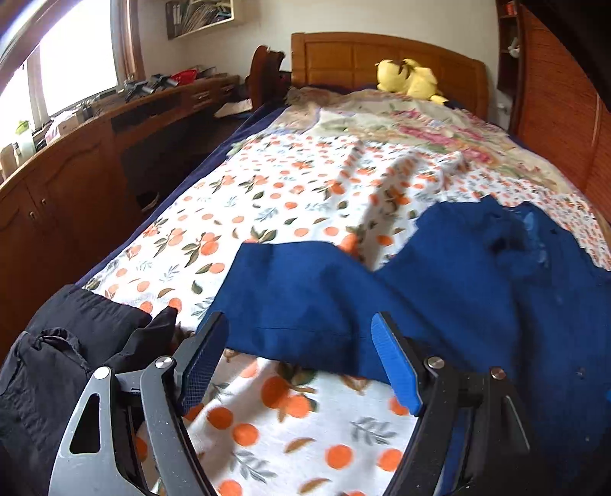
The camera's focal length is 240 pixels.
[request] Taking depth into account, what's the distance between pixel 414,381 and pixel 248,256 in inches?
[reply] ~8.3 in.
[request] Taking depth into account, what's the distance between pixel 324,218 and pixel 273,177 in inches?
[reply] ~6.1 in.
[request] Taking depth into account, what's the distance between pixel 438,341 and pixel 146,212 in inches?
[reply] ~41.8 in.
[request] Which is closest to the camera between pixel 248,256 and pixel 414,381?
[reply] Pixel 414,381.
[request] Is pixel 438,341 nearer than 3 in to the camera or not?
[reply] No.
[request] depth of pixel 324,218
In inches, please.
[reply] ~11.9 in.
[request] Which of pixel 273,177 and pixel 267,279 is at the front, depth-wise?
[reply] Pixel 267,279.
